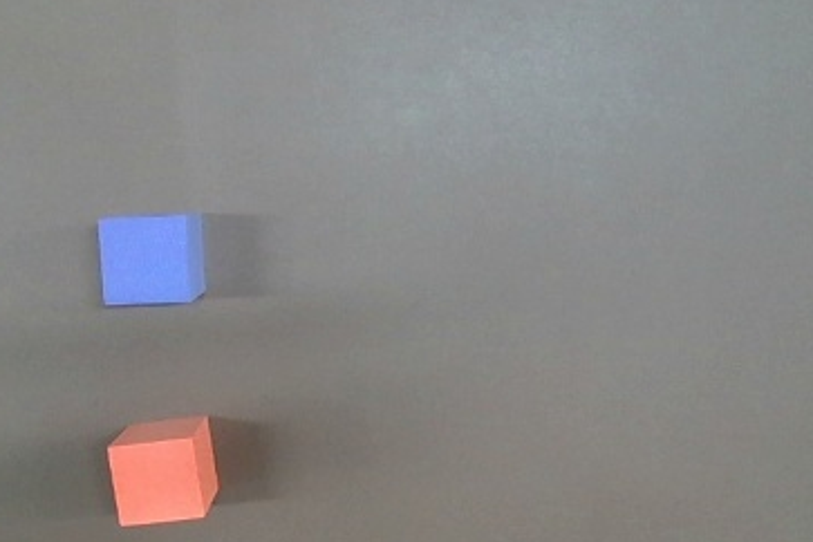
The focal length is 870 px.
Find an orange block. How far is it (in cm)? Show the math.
Pixel: (164, 460)
Edge pixels: (112, 478), (212, 465)
Size in the image = sqrt((212 - 112)^2 + (478 - 465)^2) = 101 px
Real size: about 7.1 cm
Depth = focal length * real size / size in the image = 870 * 7.1 / 101 = 61.2 cm
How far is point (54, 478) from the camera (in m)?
0.687
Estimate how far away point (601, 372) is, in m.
0.669
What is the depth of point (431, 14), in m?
0.627
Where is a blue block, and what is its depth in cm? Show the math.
Pixel: (153, 256)
Edge pixels: (150, 215), (154, 302)
Size in the image = sqrt((154 - 150)^2 + (302 - 215)^2) = 87 px
Real size: about 6.0 cm
Depth = focal length * real size / size in the image = 870 * 6.0 / 87 = 60.0 cm
